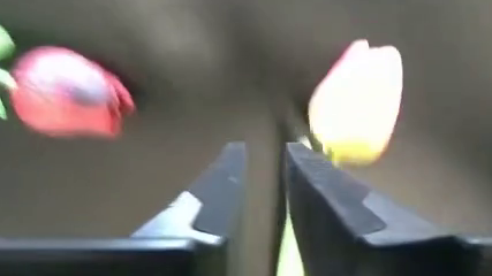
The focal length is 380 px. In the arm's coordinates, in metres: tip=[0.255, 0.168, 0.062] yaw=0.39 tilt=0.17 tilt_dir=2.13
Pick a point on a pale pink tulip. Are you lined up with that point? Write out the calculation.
Pale pink tulip: pixel (357, 104)
Where the gripper would land: (263, 108)
Error right in the image ≈ 0.037 m
Error up in the image ≈ 0.008 m
Image right, in the arm's axes = (cos(yaw), sin(yaw)) = (cos(0.39), sin(0.39)) = (0.925, 0.380)
Image up, in the arm's axes = (-sin(yaw), cos(yaw)) = (-0.380, 0.925)
Move = error right × image right + error up × image up = 0.037 × (0.925, 0.380) + 0.008 × (-0.380, 0.925) = (0.031, 0.021) m
New position = tip + move = (0.255, 0.168) + (0.031, 0.021) = (0.286, 0.189) m
Distance to move = √(0.031² + 0.021²) = 0.037 m
Lined up (within 0.02 m)? 0.037 ≥ 0.02, so no
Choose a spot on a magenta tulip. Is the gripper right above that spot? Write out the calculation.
Magenta tulip: pixel (68, 92)
Where the gripper would land: (263, 108)
Error right in the image ≈ -0.076 m
Error up in the image ≈ 0.013 m
Image right, in the arm's axes = (cos(yaw), sin(yaw)) = (cos(0.39), sin(0.39)) = (0.925, 0.380)
Image up, in the arm's axes = (-sin(yaw), cos(yaw)) = (-0.380, 0.925)
Move = error right × image right + error up × image up = -0.076 × (0.925, 0.380) + 0.013 × (-0.380, 0.925) = (-0.075, -0.017) m
New position = tip + move = (0.255, 0.168) + (-0.075, -0.017) = (0.180, 0.151) m
Distance to move = √((-0.075)² + (-0.017)²) = 0.077 m
Lined up (within 0.02 m)? 0.077 ≥ 0.02, so no
